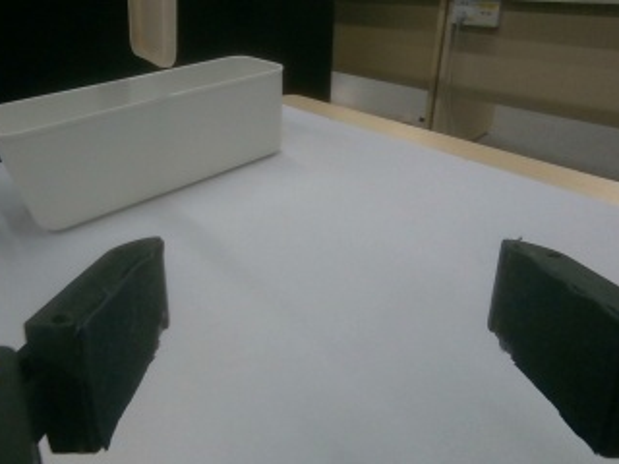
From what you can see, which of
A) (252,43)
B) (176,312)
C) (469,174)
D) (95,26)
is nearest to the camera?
(176,312)

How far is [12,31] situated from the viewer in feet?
2.499

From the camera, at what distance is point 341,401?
0.227 m

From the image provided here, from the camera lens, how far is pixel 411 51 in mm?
1753

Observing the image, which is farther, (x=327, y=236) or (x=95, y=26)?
(x=95, y=26)

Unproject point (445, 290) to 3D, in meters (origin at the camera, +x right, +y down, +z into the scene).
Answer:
(0.095, 0.041, 0.297)

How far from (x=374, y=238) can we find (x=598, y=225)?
7.45 inches

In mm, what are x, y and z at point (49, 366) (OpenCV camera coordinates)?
(-39, 20, 61)

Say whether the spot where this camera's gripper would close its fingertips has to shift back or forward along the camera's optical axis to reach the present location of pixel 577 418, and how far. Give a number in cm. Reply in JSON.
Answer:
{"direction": "back", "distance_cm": 3.5}

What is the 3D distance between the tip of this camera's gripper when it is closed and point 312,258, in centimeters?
21.8

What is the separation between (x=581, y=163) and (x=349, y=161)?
1.876 meters

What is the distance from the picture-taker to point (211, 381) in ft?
0.776

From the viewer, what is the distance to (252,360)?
24.9cm

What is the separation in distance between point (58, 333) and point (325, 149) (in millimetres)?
458

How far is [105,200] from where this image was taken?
0.372m

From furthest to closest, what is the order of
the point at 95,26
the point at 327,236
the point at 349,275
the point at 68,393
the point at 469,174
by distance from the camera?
the point at 95,26
the point at 469,174
the point at 327,236
the point at 349,275
the point at 68,393

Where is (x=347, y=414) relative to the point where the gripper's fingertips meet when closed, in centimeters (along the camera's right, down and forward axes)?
(1.6, 8.9, 10.8)

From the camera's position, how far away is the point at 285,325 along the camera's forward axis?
0.272m

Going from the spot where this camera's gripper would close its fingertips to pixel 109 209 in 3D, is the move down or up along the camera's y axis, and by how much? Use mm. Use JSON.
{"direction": "up", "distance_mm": 27}

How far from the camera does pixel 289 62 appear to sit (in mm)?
1345

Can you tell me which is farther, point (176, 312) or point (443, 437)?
point (176, 312)

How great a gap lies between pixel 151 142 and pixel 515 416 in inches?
13.48

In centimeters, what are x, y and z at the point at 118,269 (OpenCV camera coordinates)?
(-3.6, 0.7, 7.8)

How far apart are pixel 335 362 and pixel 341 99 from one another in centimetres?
203.4

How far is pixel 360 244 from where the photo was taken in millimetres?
344

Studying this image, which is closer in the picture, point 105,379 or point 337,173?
point 105,379

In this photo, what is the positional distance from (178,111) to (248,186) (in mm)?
99
